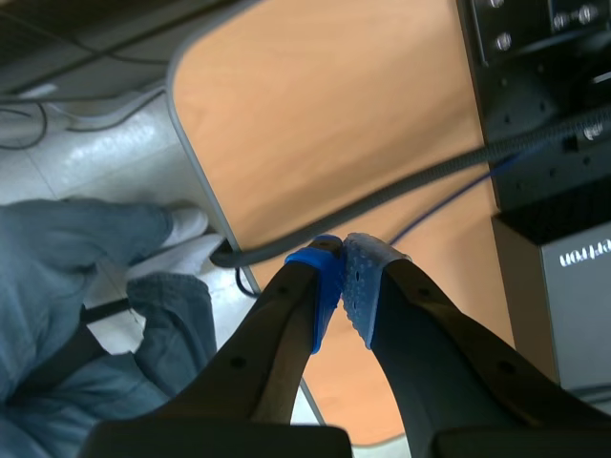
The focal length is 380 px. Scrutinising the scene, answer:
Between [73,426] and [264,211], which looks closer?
[264,211]

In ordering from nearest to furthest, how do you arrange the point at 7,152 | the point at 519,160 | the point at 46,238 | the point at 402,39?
the point at 402,39 → the point at 519,160 → the point at 46,238 → the point at 7,152

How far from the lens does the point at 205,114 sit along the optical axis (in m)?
0.305

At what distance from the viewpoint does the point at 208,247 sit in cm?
106.8

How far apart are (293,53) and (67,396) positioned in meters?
0.747

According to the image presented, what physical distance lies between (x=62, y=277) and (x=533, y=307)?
0.708 metres

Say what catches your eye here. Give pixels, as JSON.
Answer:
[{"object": "cable", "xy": [402, 186]}]

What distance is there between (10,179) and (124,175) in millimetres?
313

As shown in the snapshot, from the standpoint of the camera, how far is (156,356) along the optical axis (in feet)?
2.688

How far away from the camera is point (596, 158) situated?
0.324 metres

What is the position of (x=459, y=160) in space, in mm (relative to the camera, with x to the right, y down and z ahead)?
(118, -59, 292)

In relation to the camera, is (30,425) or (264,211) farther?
(30,425)

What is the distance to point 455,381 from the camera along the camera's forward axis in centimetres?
7.1

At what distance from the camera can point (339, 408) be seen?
423 mm

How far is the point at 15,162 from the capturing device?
1004mm

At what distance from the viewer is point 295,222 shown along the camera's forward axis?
0.341 m

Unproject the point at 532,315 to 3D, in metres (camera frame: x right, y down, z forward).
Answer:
(0.198, 0.070, 0.329)

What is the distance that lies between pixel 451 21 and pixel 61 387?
85.5 centimetres
